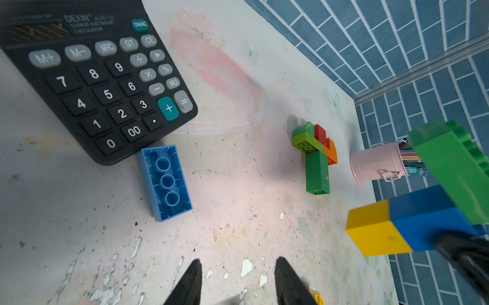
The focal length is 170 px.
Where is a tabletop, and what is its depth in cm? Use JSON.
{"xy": [238, 211], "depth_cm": 23.1}
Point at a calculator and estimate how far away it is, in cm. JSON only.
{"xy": [93, 79], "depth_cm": 13.9}
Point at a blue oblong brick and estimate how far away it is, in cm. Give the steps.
Position in the image: (166, 182)
Opposite edges: (156, 147), (173, 216)
Size in pixels = √((173 - 156)² + (216 - 147)²) = 71 px
Real size ≈ 6.4 cm
Distance from the camera = focal length × real size / size in pixels = 170 × 6.4 / 71 = 15.3 cm
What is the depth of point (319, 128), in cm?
36.8
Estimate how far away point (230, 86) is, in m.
0.270
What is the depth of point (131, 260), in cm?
15.0
